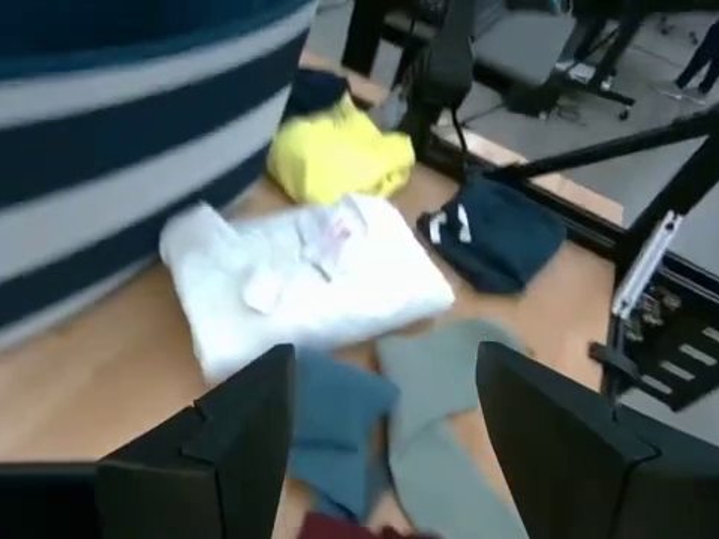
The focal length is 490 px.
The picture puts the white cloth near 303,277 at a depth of 458 millimeters.
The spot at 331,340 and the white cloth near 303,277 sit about 65 millimeters from each other.
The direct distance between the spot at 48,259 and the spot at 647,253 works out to 692 millimeters.
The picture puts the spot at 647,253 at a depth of 663 millimeters.
